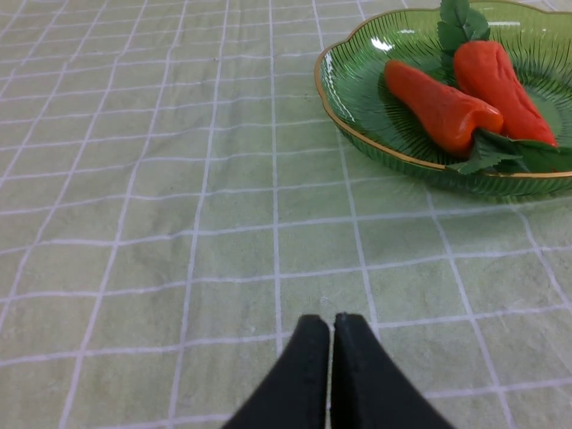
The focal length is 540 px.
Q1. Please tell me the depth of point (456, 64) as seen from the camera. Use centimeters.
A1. 39.7

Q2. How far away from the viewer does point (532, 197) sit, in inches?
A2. 12.5

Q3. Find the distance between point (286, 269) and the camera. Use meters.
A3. 0.295

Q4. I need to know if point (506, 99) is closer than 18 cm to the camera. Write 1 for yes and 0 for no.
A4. 0

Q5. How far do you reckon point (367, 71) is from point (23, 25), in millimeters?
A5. 393

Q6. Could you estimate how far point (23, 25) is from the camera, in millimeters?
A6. 597

